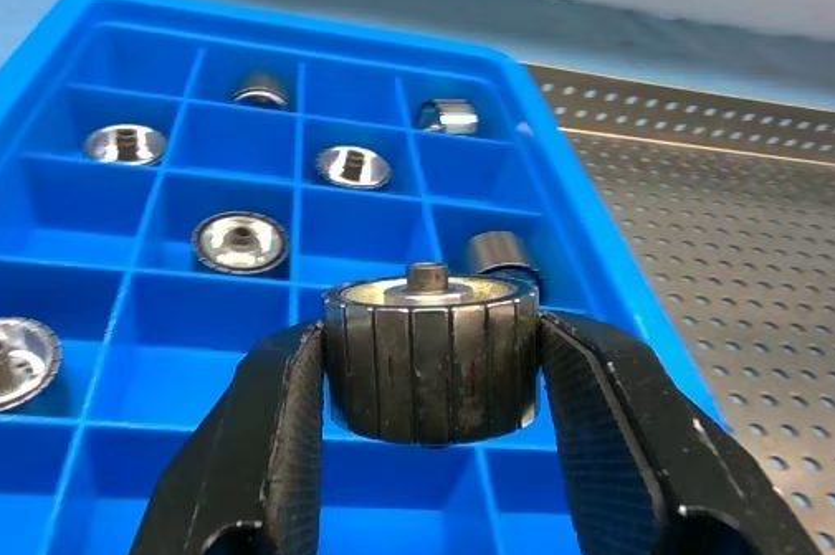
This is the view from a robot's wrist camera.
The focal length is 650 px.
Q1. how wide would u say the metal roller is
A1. 0.033 m

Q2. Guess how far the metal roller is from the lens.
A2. 0.096 m

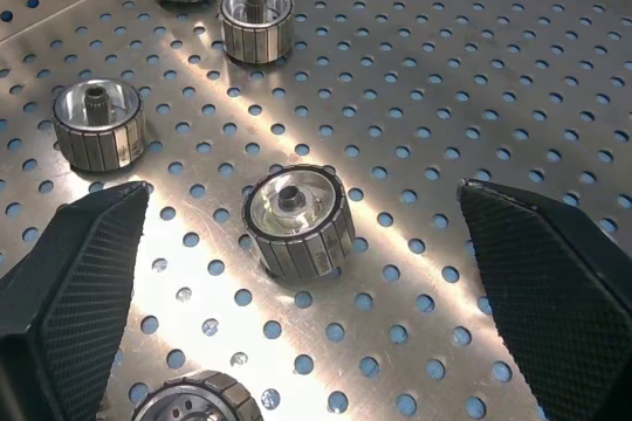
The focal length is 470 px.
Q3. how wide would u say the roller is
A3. 0.036 m

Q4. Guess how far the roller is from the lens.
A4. 0.165 m

